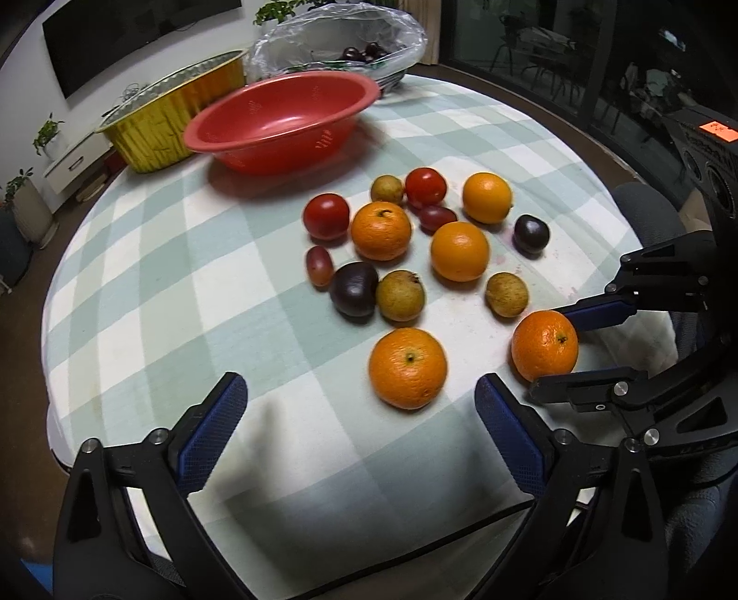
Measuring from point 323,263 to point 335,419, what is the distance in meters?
0.088

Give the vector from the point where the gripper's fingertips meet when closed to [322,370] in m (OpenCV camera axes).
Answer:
(-0.020, 0.004, 0.017)

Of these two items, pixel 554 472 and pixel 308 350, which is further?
pixel 308 350

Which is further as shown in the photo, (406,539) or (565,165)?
(565,165)

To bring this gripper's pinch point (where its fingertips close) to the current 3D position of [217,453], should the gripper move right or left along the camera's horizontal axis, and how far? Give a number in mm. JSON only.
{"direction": "left", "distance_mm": 49}

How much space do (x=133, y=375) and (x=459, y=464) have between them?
0.686 ft

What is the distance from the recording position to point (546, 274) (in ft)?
0.561

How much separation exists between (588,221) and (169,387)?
36.2cm

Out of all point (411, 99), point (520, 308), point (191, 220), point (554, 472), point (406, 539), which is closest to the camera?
point (554, 472)

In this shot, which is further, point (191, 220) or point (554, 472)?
point (191, 220)

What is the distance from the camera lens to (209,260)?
0.191 metres

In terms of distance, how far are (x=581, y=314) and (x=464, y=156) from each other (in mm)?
192

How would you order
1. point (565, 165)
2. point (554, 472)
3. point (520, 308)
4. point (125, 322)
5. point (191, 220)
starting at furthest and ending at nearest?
point (565, 165) > point (191, 220) > point (125, 322) > point (520, 308) > point (554, 472)

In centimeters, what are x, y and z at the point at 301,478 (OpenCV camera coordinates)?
(-2.8, 8.9, 11.8)

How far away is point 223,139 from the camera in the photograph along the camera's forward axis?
256 mm

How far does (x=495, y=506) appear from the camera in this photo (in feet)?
0.337

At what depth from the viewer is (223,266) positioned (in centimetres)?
18.8

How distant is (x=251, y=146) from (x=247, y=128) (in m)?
0.149

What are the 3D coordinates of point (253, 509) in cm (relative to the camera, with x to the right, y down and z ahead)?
(-5.4, 10.8, 10.8)

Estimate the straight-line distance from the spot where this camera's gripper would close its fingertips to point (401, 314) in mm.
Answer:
36

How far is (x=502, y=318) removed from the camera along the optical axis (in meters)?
0.157

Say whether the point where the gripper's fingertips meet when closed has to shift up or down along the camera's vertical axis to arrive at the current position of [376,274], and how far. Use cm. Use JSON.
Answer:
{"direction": "up", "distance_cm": 4.7}

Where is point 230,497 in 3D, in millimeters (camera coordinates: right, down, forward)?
(-67, 105, 111)

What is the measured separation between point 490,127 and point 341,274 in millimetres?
302

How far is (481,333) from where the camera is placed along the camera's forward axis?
154 mm

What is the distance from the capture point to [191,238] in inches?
8.08

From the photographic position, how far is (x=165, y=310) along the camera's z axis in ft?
0.560
